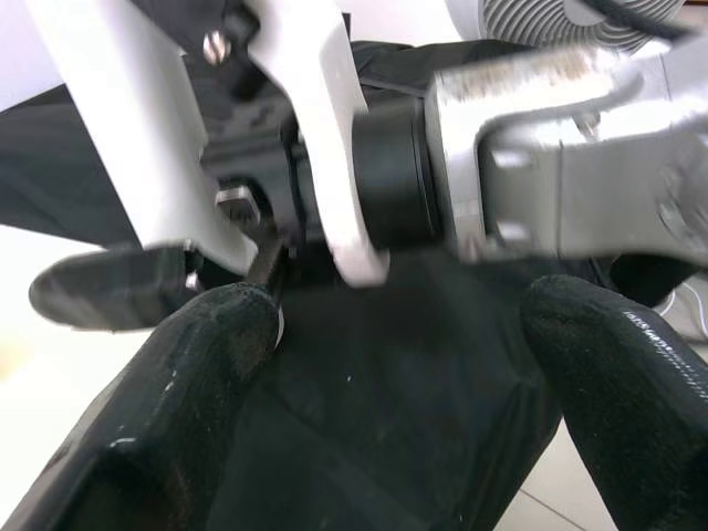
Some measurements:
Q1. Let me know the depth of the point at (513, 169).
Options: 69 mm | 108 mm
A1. 108 mm

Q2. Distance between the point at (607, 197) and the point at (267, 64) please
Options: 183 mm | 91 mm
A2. 91 mm

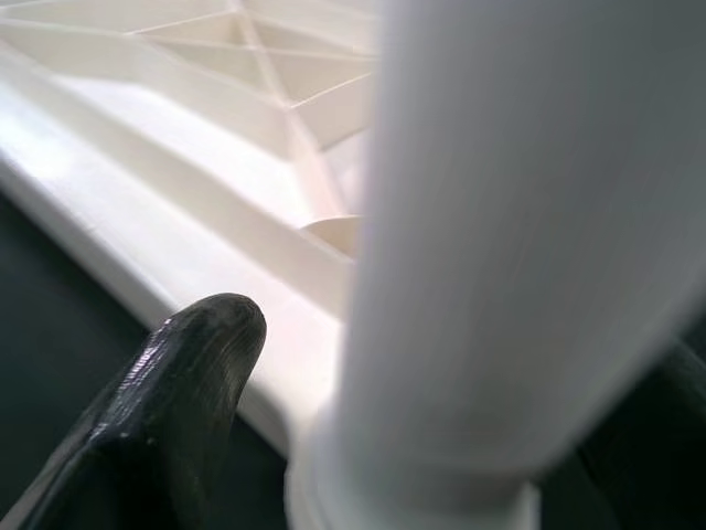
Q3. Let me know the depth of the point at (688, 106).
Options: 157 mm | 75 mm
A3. 75 mm

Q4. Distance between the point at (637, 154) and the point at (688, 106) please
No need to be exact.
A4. 10 mm

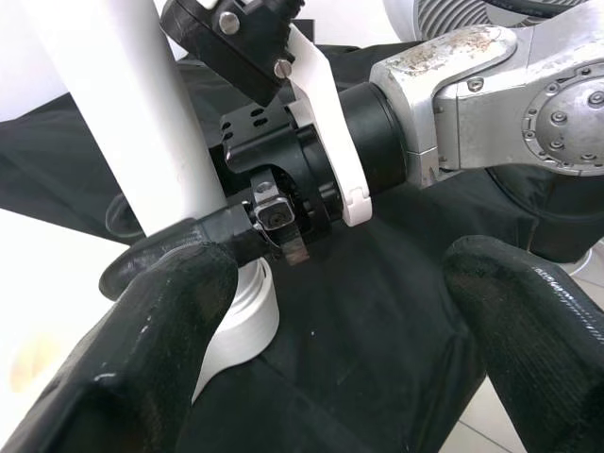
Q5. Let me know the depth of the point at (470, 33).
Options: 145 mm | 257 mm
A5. 145 mm

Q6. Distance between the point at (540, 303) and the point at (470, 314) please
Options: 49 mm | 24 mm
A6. 24 mm

